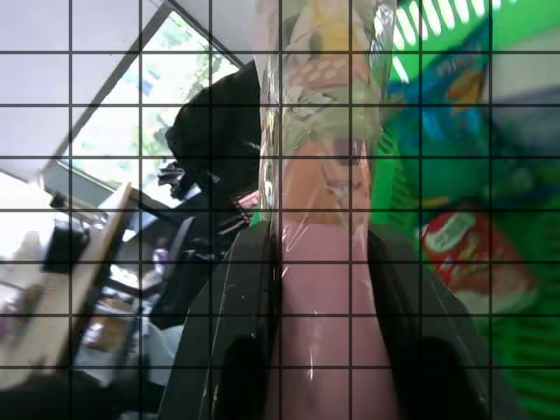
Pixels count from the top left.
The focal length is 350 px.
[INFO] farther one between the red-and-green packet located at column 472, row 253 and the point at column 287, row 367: The red-and-green packet located at column 472, row 253.
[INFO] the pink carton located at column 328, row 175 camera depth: 7.7cm.
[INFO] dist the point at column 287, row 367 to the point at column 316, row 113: 5.8cm.
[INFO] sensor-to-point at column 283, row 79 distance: 9.6cm.
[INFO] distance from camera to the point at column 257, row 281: 6.6cm.
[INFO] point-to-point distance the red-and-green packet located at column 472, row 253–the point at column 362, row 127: 20.7cm.
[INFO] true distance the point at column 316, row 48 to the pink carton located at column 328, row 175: 3.9cm.
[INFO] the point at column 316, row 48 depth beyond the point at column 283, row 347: 2.9cm.
